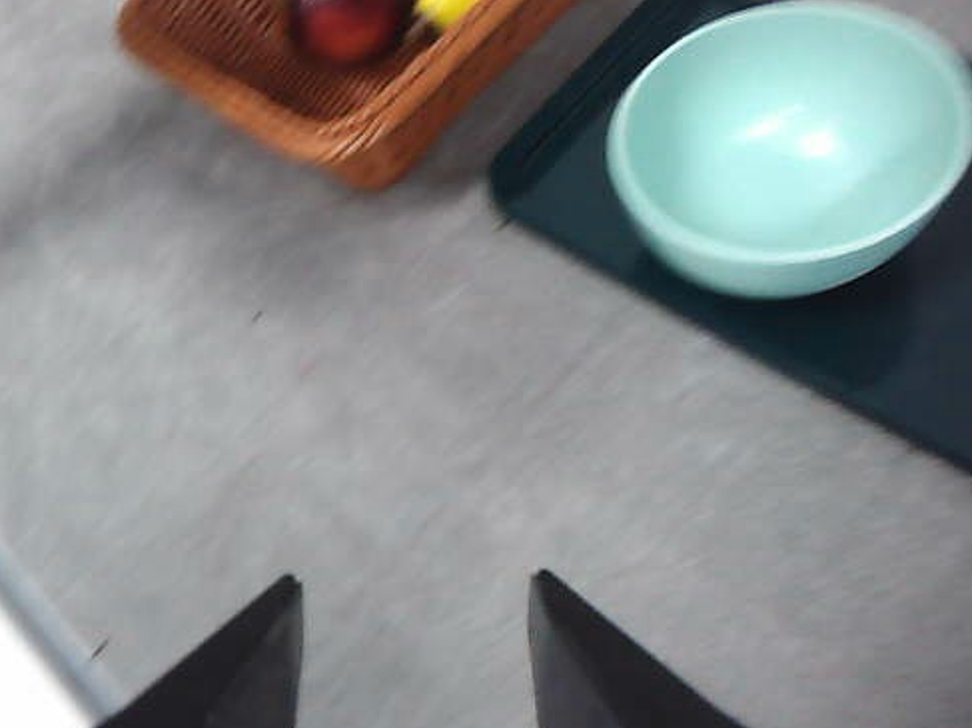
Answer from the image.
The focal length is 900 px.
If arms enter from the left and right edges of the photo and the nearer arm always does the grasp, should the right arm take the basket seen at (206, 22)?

no

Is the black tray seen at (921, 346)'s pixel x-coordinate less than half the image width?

no

